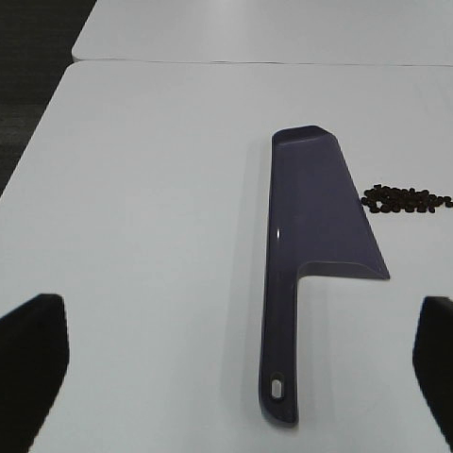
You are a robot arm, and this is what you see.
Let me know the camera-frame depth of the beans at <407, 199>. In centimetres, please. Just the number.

50.4

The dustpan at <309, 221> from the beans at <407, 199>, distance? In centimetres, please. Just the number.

11.6

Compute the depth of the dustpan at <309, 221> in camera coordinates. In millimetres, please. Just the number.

474

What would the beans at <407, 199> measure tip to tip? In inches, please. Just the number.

3.8

